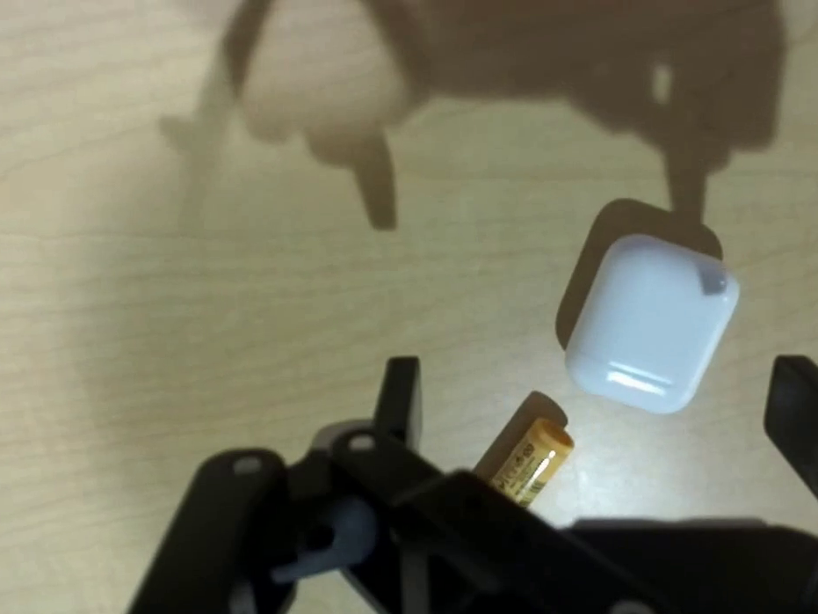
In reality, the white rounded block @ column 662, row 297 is 43 millimetres wide.
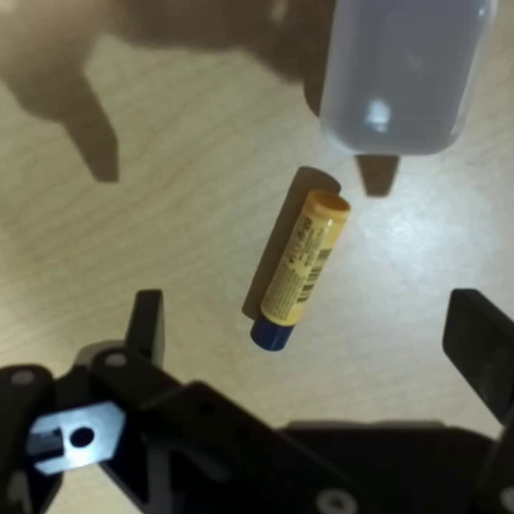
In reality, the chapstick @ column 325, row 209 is 15 millimetres wide.
